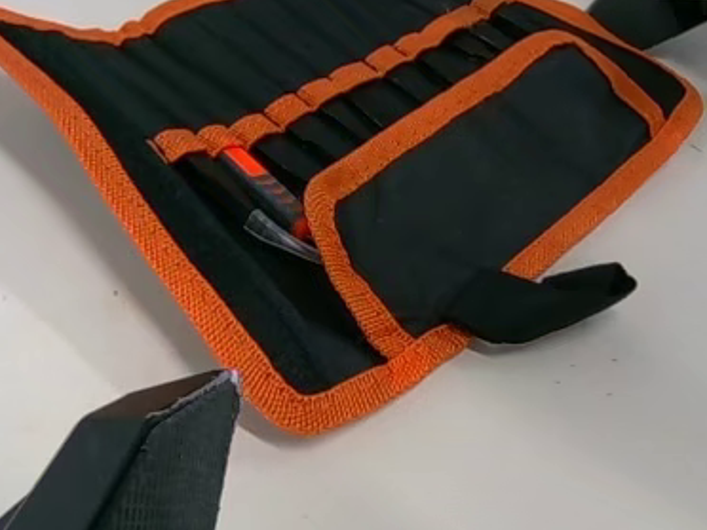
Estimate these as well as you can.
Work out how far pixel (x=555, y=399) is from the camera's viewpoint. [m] Roughly 0.20 m.
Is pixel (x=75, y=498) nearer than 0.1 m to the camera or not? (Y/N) Y
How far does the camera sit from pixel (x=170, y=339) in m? Approximately 0.21 m.
